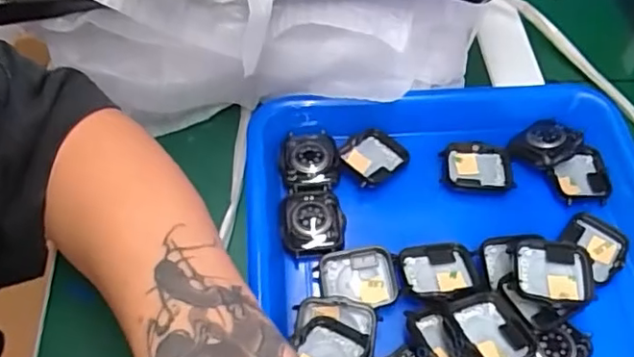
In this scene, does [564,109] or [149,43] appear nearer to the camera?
[149,43]

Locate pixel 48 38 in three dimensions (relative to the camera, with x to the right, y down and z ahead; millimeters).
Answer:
(-158, -82, 358)

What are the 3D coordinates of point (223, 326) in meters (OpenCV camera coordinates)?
(-0.033, 0.052, 0.205)

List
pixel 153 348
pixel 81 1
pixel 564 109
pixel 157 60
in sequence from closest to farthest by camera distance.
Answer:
pixel 153 348 → pixel 81 1 → pixel 157 60 → pixel 564 109

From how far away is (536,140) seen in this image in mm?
390

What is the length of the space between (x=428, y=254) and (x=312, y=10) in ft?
0.519

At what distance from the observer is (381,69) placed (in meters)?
0.405

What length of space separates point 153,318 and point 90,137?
0.389 ft

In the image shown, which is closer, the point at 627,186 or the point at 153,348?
the point at 153,348

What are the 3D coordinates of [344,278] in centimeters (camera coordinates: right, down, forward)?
(1.6, 6.0, 34.6)

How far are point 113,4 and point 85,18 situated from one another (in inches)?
1.59

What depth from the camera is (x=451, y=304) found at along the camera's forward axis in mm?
311

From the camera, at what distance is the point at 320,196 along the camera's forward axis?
14.58 inches

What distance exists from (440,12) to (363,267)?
167mm

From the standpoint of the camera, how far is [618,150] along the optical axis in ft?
1.286

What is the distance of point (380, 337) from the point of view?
1.063ft

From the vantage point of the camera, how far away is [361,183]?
0.375 m

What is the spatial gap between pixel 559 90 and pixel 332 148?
16.1cm

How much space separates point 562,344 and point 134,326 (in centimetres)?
22.5

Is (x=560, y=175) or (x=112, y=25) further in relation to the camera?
(x=560, y=175)

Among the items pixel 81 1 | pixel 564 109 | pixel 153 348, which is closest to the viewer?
pixel 153 348

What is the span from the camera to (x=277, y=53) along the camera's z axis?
387 millimetres

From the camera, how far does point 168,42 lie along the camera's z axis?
34.5cm
